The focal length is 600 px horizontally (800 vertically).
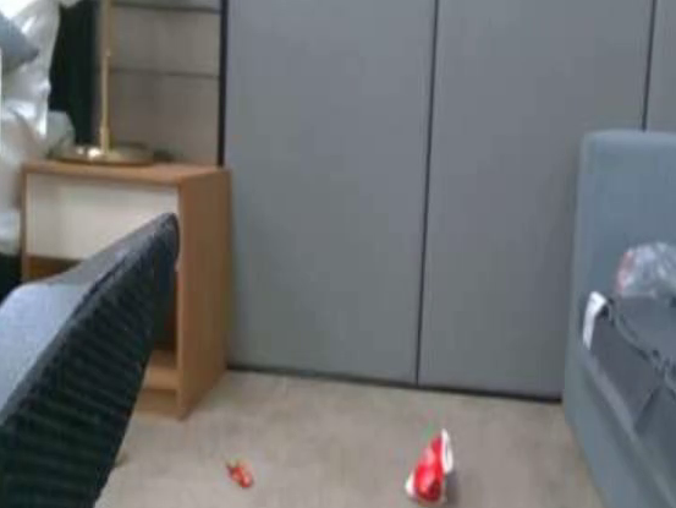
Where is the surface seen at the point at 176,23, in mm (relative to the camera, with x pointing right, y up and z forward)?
(-411, 444, 1555)

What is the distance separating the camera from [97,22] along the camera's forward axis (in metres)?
1.577

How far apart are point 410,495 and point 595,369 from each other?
0.399 meters

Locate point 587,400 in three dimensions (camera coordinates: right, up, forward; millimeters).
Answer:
(548, -242, 1273)

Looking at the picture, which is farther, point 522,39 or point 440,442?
point 522,39

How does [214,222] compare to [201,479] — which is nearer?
[201,479]

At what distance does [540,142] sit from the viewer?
1463 millimetres

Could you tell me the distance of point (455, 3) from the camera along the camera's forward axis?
1.450 metres

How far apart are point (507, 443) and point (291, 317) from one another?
0.617 meters

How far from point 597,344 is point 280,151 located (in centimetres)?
85.8

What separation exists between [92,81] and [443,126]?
3.003 ft

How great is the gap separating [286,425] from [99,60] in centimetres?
86.0

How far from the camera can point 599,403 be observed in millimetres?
1172

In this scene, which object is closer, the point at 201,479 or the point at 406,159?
the point at 201,479

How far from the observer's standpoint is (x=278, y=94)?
154.5 cm

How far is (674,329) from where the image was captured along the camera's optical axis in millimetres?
963

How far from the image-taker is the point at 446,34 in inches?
57.62

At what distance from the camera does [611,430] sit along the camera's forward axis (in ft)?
3.551

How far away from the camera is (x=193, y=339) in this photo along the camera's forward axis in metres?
1.417

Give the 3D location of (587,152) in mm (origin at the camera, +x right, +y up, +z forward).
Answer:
(581, 177, 1335)

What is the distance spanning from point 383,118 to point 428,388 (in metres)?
0.550
